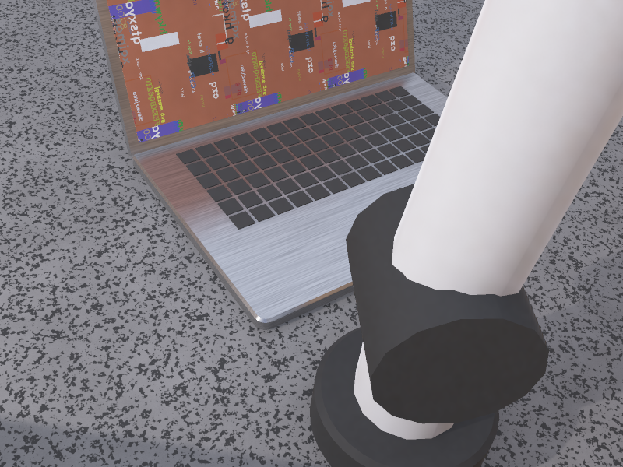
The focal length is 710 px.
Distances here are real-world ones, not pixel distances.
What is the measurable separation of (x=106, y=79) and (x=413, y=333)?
20.61 inches

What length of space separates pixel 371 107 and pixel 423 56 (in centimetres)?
15.5

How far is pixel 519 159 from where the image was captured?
11.13 inches

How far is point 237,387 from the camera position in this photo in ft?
1.566

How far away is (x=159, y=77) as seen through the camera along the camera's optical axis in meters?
0.618

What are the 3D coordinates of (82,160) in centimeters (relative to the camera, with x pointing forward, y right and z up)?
(63.4, -20.4, 6.5)

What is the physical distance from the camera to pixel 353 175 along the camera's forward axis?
0.636 metres

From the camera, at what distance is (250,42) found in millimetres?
657

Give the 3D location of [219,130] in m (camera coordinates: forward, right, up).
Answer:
(0.667, -0.087, 0.097)

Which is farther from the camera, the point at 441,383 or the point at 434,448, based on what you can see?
the point at 434,448

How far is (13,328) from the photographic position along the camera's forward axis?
494mm

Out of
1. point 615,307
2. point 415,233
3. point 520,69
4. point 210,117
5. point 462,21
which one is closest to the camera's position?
point 520,69

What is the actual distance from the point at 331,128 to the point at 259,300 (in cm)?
23.4

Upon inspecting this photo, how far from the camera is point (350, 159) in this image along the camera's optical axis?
0.652m

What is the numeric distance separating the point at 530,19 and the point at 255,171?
39.5cm

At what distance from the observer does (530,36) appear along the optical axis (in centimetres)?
25.5

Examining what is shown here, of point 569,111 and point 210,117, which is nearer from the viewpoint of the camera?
point 569,111

